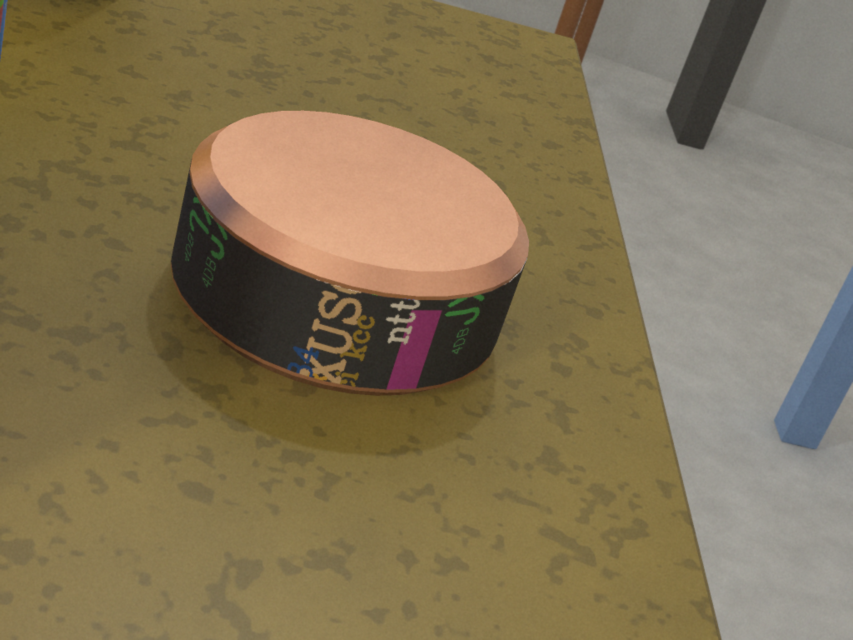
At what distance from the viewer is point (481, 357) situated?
329 millimetres

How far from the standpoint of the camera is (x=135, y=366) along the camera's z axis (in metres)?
0.303

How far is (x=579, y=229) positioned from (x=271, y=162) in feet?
0.428

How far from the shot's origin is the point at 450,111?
47.5 centimetres

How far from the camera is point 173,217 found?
362mm

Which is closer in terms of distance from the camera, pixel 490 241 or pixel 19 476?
pixel 19 476

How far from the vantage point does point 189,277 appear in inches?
12.52

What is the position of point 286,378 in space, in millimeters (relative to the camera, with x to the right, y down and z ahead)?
(-32, 14, 314)

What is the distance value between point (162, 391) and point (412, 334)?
0.186 feet

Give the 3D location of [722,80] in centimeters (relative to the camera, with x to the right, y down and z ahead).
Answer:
(57.9, -46.8, 264.8)

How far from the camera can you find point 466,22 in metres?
0.560

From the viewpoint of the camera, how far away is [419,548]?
277mm

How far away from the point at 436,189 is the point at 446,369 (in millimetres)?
48

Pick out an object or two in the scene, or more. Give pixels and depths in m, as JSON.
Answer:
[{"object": "can", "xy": [346, 252], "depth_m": 0.299}]

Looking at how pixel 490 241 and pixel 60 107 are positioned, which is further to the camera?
pixel 60 107

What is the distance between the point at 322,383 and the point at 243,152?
61mm

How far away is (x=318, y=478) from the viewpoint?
0.942 feet

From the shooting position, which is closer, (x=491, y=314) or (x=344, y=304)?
(x=344, y=304)
